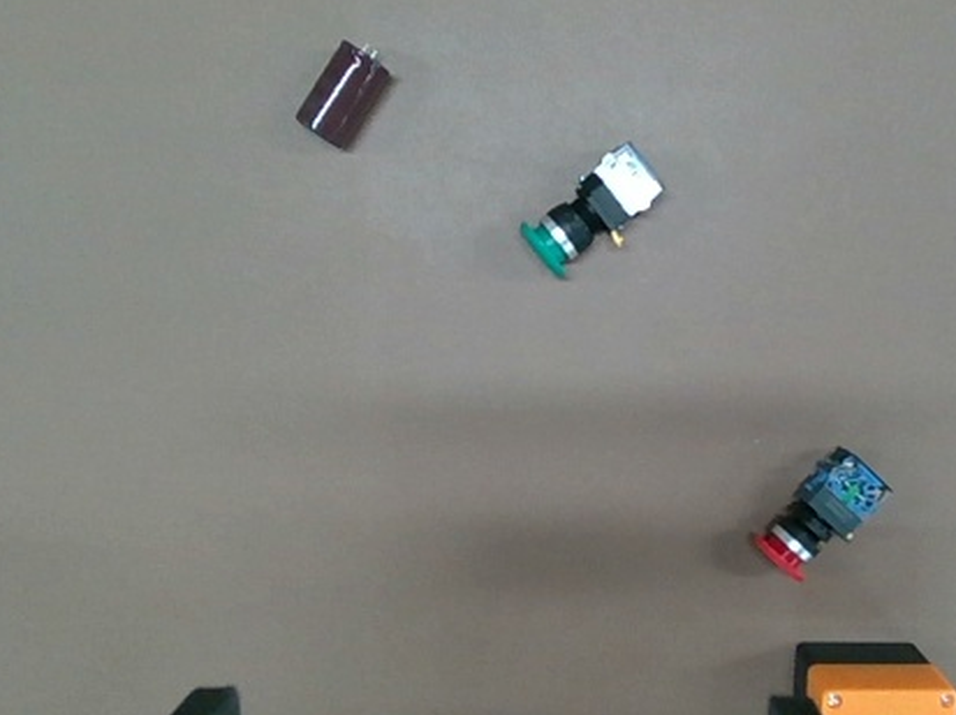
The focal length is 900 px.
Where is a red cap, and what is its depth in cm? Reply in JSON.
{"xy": [767, 544], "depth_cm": 53.0}
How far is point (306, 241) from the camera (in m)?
0.52
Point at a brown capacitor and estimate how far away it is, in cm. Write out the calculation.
Position in the image: (350, 84)
Edges: (319, 136), (372, 52)
Size in the image = sqrt((372 - 319)^2 + (136 - 52)^2) = 99 px
True size: about 5.4 cm
Distance = focal length * true size / size in the image = 900 * 5.4 / 99 = 49.1 cm
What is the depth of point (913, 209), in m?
0.52
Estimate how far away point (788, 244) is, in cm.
52.0
